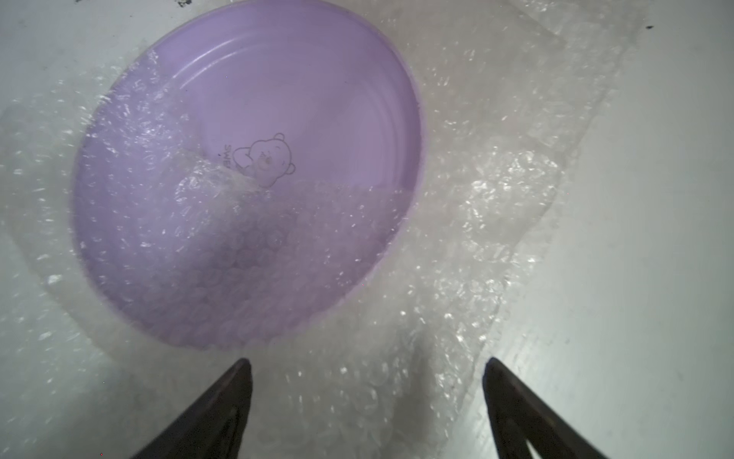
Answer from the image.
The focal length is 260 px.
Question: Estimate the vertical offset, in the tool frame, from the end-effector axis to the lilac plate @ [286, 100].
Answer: 7.9 centimetres up

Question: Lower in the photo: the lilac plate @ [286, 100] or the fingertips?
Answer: the fingertips

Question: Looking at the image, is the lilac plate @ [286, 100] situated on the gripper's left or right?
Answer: left

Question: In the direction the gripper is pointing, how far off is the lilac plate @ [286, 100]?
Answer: 13.5 centimetres

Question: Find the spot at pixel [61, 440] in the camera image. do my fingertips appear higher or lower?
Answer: higher

